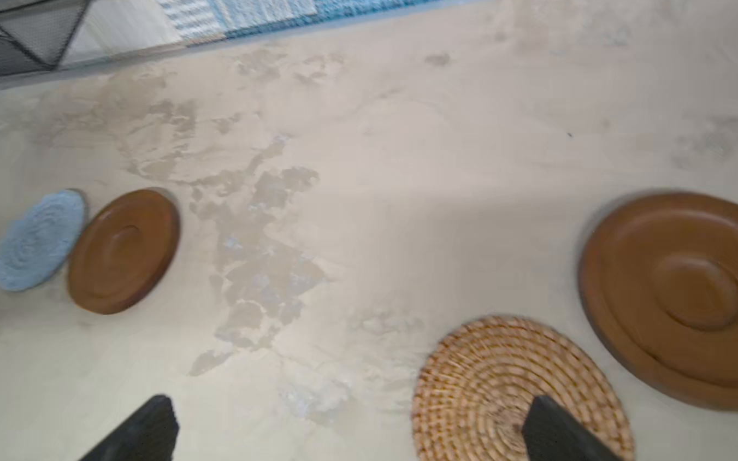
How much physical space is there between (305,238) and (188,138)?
0.190 m

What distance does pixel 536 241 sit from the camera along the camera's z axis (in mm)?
248

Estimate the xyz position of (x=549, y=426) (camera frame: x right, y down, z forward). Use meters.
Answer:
(0.041, 0.041, 0.089)

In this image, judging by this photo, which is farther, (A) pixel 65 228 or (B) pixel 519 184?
(A) pixel 65 228

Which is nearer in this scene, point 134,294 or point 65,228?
point 134,294

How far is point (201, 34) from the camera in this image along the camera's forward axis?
0.468 meters

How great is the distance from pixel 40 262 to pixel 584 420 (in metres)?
0.456

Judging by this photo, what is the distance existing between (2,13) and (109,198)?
0.338 meters

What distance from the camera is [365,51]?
1.200ft

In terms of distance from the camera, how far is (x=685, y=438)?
0.192m

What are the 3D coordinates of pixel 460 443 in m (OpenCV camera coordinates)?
(0.049, 0.108, 0.210)

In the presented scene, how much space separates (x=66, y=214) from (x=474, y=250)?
15.67 inches

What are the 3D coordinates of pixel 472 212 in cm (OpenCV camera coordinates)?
(7.2, -1.3, 26.7)

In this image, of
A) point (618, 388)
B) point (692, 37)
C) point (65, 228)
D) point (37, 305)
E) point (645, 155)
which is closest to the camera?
point (618, 388)

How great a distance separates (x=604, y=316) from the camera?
213 mm

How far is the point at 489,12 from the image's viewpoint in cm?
34.6

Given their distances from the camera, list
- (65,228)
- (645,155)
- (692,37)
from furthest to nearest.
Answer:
(65,228)
(692,37)
(645,155)

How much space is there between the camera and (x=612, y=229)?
9.09 inches

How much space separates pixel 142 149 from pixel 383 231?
0.293m

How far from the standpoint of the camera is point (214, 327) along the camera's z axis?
276mm

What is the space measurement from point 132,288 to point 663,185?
1.290ft

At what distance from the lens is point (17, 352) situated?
1.024 ft

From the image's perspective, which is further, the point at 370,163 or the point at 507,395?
the point at 370,163
